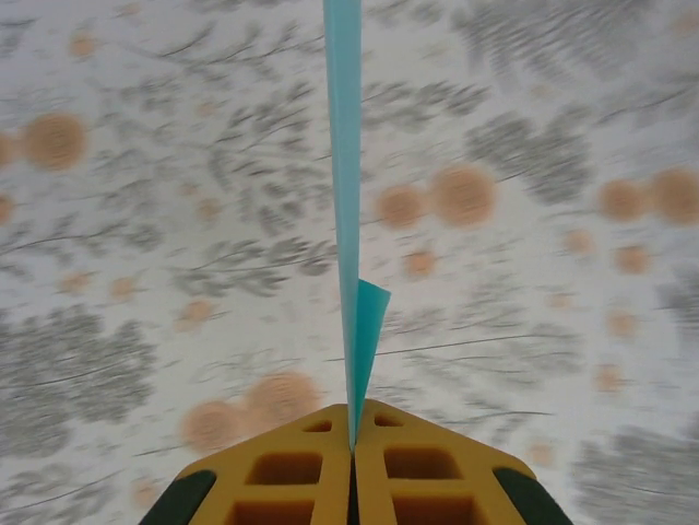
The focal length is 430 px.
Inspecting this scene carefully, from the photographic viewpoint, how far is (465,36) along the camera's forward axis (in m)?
0.295

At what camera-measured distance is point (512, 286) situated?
26.9 centimetres

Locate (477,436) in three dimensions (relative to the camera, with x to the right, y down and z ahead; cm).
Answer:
(7.9, 10.3, 25.4)

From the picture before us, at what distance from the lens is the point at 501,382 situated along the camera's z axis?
260 mm

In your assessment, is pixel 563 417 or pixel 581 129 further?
pixel 581 129

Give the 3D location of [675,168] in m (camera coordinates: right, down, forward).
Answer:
(0.223, -0.063, 0.287)

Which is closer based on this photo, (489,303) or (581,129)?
(489,303)

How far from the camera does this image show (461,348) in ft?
0.859

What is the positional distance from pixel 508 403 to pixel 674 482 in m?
0.109

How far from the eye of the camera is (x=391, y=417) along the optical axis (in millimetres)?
82

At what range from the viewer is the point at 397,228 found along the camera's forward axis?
0.272 metres

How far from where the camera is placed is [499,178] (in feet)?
0.919

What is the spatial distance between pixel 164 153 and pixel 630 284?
1.016 feet

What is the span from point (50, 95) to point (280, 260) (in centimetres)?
18.4

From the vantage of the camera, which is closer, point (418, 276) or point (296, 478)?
point (296, 478)

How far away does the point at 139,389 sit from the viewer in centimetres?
24.9

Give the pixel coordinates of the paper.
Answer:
[344, 164]

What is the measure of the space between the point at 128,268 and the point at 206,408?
0.317 ft

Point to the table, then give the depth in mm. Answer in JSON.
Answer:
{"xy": [131, 273], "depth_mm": 260}
